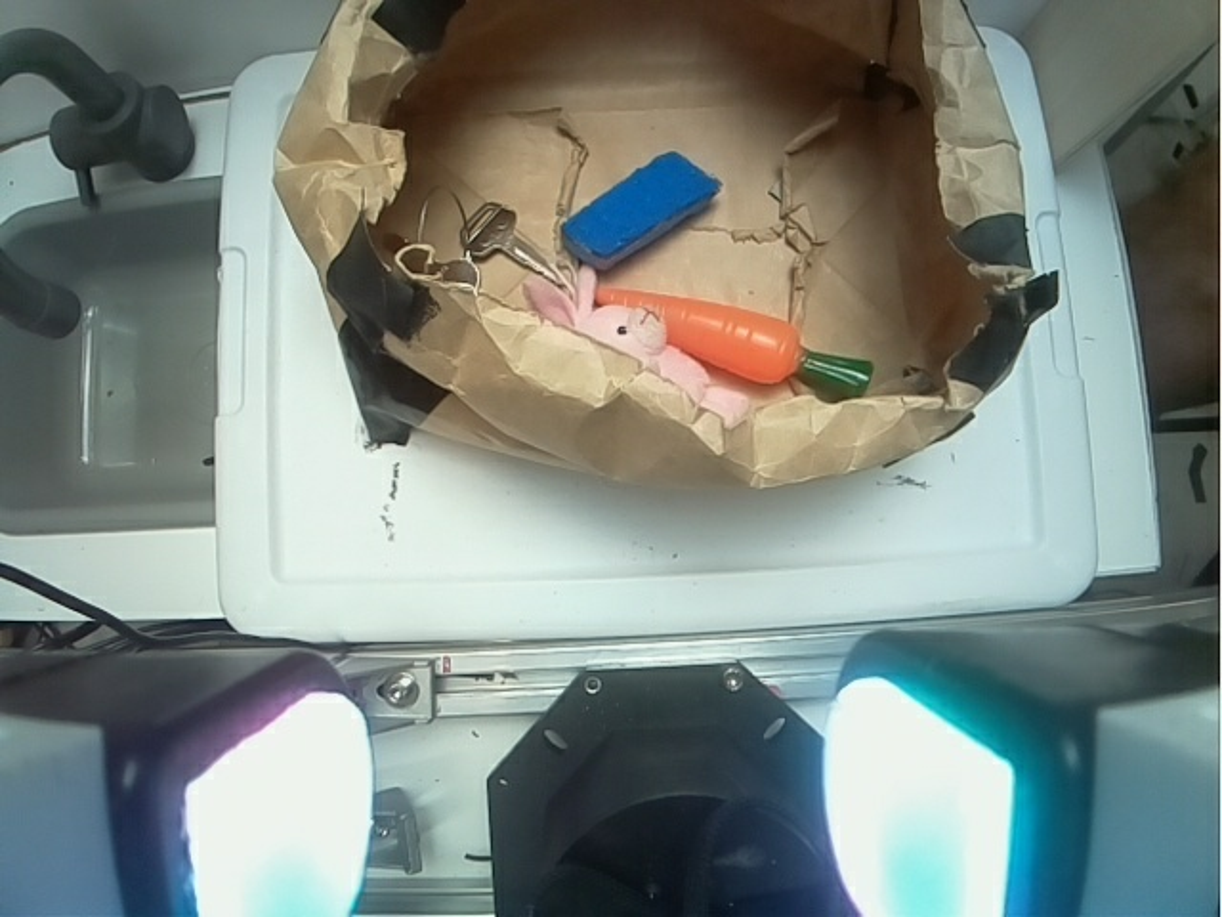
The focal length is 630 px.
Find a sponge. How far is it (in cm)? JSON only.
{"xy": [640, 209], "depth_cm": 28.1}
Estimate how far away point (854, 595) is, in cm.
27.7
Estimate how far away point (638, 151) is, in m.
0.301
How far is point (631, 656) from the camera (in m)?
0.284
